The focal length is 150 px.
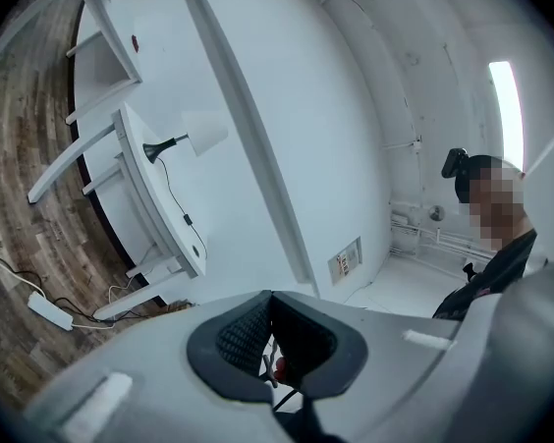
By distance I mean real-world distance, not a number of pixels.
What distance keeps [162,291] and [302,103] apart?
5.151 feet

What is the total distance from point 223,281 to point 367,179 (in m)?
1.854

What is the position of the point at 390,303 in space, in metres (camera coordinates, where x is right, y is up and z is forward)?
(1.538, -1.097, 1.603)

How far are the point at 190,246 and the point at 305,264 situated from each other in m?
1.173

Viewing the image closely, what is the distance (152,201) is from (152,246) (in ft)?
2.324

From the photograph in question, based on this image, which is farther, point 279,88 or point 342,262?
point 342,262

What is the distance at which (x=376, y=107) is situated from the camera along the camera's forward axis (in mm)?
1401

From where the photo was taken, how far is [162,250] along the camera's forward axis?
0.530m

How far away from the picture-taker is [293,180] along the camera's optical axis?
1.139 m

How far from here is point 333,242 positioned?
4.836 ft

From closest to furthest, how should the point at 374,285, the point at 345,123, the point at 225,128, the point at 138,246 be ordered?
1. the point at 225,128
2. the point at 138,246
3. the point at 345,123
4. the point at 374,285

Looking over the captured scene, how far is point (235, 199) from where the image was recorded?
111.1cm

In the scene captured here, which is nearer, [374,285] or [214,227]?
[214,227]

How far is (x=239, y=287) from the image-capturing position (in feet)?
4.196

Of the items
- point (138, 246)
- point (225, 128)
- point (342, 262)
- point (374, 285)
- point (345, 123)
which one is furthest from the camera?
point (374, 285)

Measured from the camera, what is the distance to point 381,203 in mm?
1763

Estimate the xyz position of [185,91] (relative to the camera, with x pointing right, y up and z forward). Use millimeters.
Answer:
(-673, 976, 774)

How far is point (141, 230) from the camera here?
847 mm

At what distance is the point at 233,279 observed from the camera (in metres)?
1.238

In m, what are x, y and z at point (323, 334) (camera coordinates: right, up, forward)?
(0.023, -0.055, 0.062)

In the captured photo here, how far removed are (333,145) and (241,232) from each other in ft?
3.741

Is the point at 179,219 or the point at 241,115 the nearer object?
the point at 179,219

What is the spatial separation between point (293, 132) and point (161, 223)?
1083 millimetres
